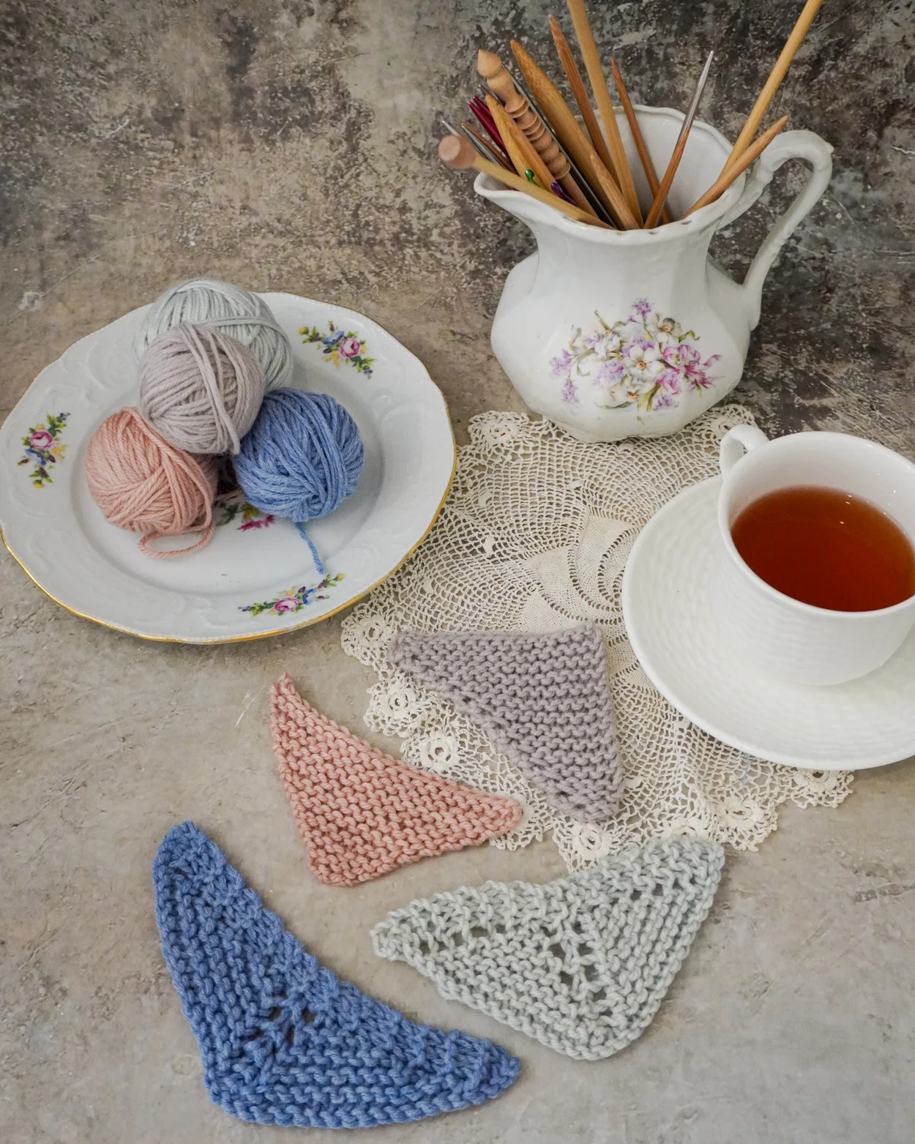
In this picture, how far from the camera is the light green knitted triangle near column 564, row 945, in metres? A rough figure will do. Digits only.
0.70

How far is the white ceramic pitcher near column 643, row 292 located from the crochet lace doily near column 544, row 580, in metres? A rough figure will do. Digits only.
0.15

I want to know how far the white ceramic pitcher is from the camera. [metres] A rough figure will do. Digits only.
0.79

What's the depth to the bamboo knitting needle near column 573, row 138, in metres? A rough figure will do. Digits only.
0.76

Please tell me the depth of point column 625, row 746 as seen from the camera. [metres] A rough figure will do. Digits only.
0.75

